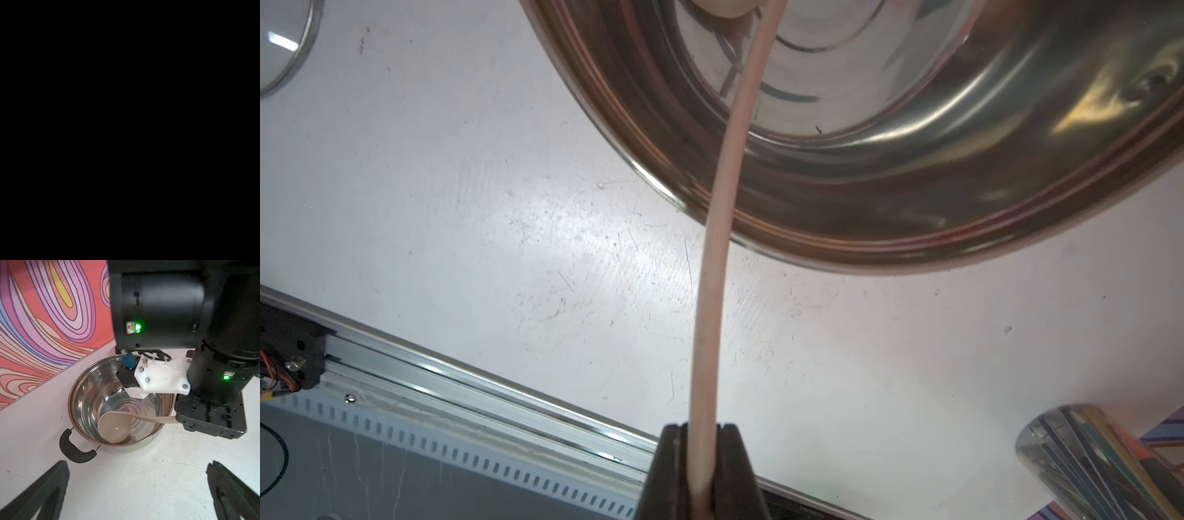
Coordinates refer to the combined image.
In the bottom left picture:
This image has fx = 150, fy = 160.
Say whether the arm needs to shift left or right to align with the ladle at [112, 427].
Left
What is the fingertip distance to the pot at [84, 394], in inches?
13.2 in
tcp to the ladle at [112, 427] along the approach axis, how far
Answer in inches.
8.4 in
